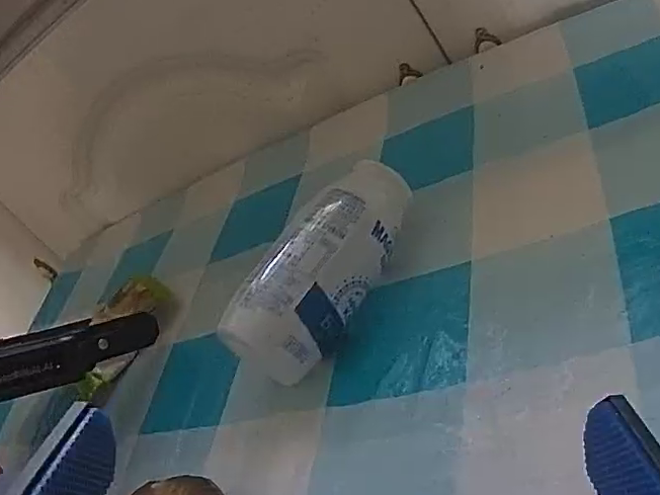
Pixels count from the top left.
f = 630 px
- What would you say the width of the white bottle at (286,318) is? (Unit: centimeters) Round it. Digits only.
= 4
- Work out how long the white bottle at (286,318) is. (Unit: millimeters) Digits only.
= 95
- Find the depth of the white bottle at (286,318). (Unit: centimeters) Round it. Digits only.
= 22
